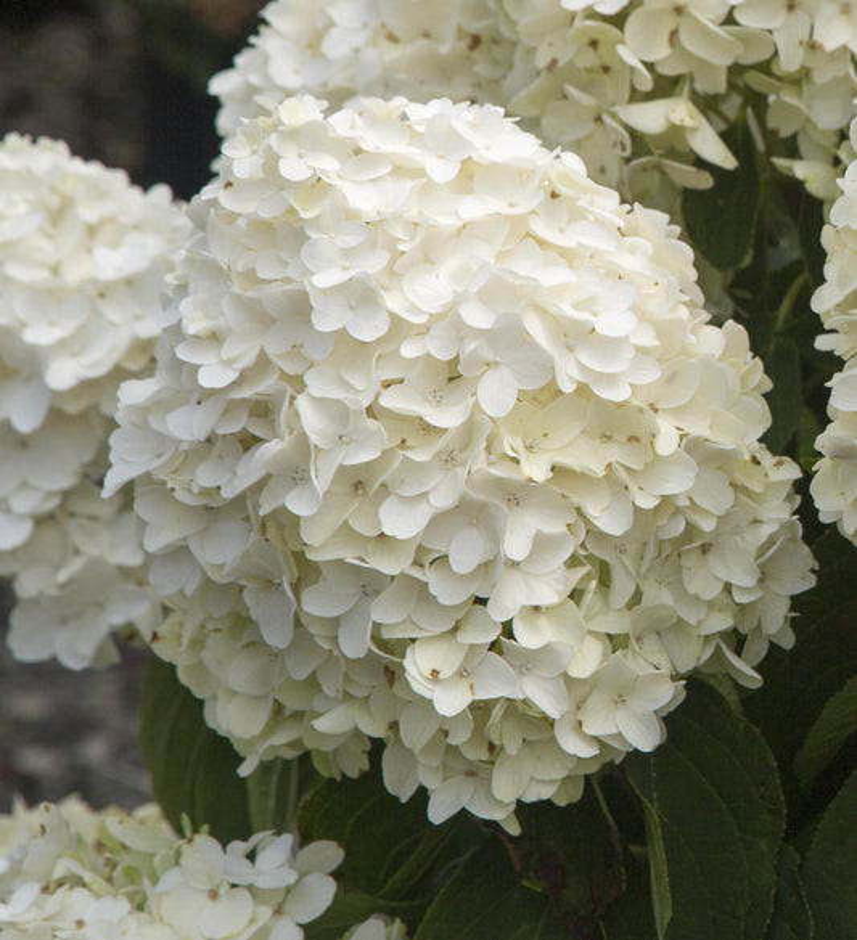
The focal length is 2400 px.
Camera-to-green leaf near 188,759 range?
59.0 centimeters.
